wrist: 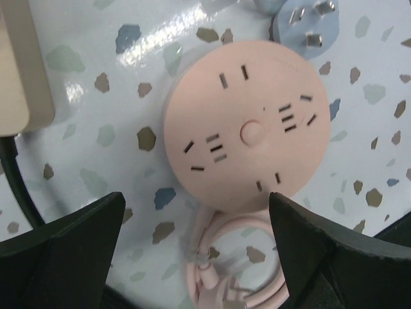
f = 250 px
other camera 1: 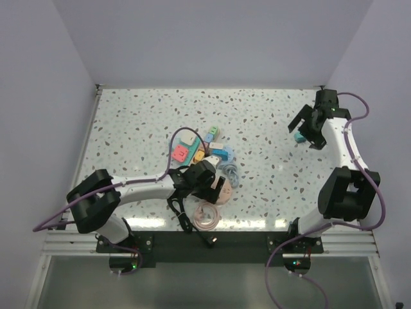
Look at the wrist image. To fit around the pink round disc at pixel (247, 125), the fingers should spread 9.9 cm.
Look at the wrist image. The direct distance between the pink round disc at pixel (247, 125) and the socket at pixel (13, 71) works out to 11.6 cm.
